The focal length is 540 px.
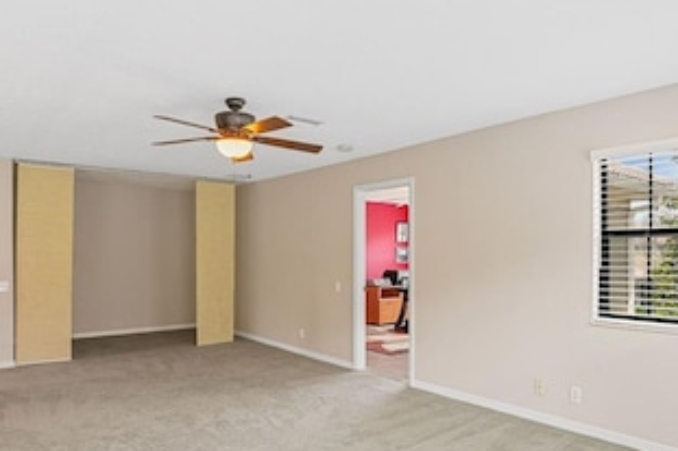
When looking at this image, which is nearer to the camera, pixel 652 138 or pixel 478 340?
pixel 652 138

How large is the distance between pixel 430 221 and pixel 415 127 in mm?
991

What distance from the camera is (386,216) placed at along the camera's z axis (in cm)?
1040

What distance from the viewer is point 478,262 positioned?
4.89 meters

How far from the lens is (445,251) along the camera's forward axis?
5.19 meters

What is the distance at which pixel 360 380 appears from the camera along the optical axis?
5.72 m

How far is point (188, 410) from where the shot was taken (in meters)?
4.43

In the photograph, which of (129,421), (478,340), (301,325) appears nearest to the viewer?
(129,421)

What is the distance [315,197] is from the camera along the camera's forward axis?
6955 mm

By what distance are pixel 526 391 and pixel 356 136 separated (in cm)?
270

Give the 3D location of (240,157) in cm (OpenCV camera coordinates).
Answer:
(-75, -49, 401)

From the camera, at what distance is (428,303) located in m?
5.31

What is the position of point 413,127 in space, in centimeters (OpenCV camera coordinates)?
(62, -84, 487)

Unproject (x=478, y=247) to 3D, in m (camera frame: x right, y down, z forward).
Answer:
(1.22, 0.22, 4.90)

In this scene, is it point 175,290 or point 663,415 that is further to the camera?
point 175,290

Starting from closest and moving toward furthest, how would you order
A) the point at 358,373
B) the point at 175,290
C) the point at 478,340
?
the point at 478,340
the point at 358,373
the point at 175,290

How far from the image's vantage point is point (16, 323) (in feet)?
19.8

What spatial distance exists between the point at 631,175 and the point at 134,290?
286 inches

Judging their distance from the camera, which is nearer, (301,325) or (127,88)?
(127,88)

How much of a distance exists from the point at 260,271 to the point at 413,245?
3.18 metres

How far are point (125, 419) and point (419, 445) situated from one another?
236cm

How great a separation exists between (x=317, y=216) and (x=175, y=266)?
11.3 ft

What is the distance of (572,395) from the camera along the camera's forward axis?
13.7 feet
